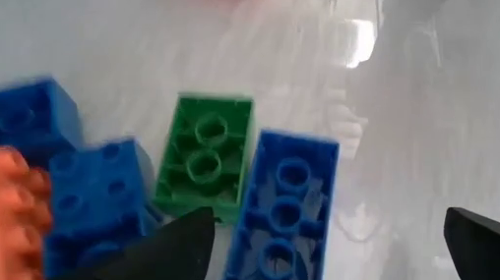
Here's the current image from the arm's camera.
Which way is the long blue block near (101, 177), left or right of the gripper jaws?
Horizontally, the long blue block near (101, 177) is offset from the gripper to the left.
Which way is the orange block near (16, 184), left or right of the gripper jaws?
Horizontally, the orange block near (16, 184) is offset from the gripper to the left.
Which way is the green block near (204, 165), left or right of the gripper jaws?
Horizontally, the green block near (204, 165) is offset from the gripper to the left.
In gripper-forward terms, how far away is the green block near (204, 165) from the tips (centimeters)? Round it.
Counting only the direction the gripper points, the green block near (204, 165) is ahead of the jaw tips by 2 centimeters.
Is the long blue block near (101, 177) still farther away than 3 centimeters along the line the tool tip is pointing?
No.
